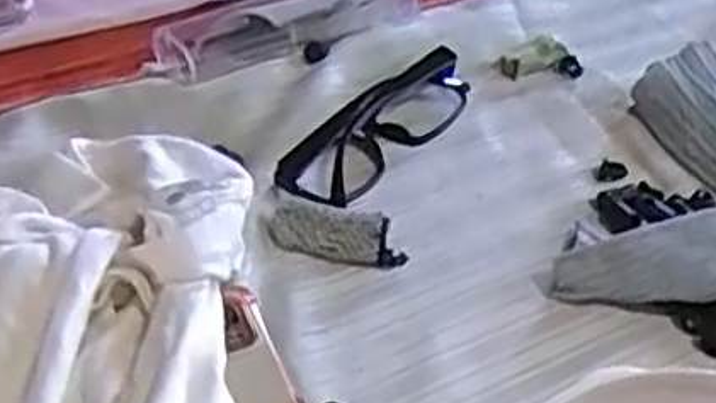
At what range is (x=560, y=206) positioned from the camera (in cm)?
53.2

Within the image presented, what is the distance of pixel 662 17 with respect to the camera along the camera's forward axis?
27.03 inches

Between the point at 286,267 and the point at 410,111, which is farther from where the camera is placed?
the point at 410,111

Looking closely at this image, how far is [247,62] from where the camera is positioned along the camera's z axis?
60.6 centimetres

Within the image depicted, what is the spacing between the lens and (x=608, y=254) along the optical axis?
18.77 inches

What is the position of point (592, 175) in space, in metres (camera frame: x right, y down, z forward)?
(0.125, -0.014, 0.551)

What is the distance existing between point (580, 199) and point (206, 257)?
21.2 centimetres

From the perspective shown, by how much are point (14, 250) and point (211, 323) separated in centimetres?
10.4

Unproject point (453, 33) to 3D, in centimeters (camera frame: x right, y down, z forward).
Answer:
(5.7, -10.0, 62.0)

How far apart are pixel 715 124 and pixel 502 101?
0.12 metres

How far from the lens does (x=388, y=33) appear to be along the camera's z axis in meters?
0.62

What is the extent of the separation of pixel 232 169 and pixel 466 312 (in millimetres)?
128

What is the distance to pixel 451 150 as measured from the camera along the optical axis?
1.856 ft

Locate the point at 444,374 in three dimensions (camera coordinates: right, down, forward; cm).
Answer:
(3.8, 7.6, 44.9)

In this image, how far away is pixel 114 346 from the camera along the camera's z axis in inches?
16.06

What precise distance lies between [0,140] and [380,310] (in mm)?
235

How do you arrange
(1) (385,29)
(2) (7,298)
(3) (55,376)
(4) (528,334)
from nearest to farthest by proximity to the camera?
1. (3) (55,376)
2. (2) (7,298)
3. (4) (528,334)
4. (1) (385,29)

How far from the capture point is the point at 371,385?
441mm

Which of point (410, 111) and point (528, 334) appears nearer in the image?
point (528, 334)

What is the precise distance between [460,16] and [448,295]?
23.8cm

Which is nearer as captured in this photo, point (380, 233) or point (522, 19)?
point (380, 233)

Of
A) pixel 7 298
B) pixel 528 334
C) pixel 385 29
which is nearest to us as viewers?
pixel 7 298

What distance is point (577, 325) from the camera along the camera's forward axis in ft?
1.56
